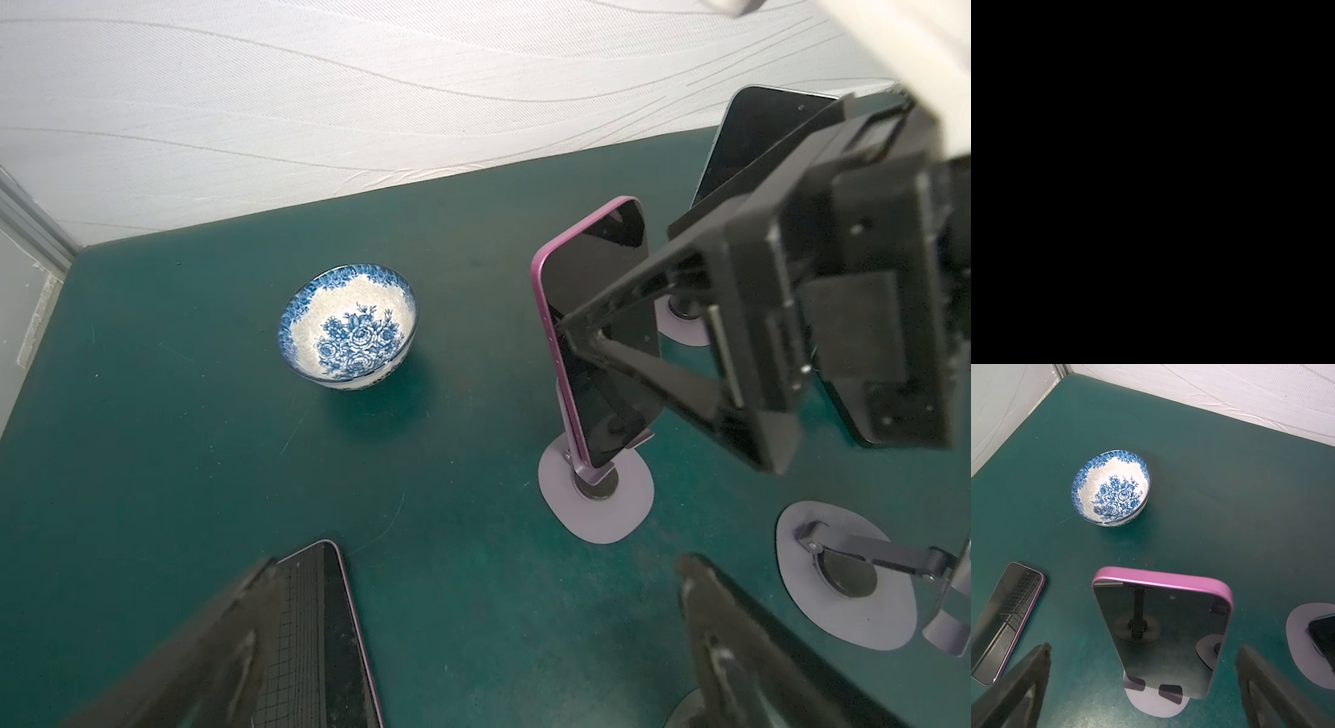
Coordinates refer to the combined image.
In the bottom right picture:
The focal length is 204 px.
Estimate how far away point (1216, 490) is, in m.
0.33
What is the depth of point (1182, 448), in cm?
37.1
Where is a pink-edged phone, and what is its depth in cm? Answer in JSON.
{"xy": [1163, 631], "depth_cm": 11.8}
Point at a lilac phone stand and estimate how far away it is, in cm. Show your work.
Pixel: (1156, 706)
Edge pixels: (1124, 688), (1181, 711)
Span in pixels = √((1181 - 1124)² + (711 - 688)²) = 61 px
True span ≈ 6.8 cm
Depth = focal length · true span / span in pixels = 204 · 6.8 / 61 = 22.7 cm
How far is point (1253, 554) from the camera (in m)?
0.28
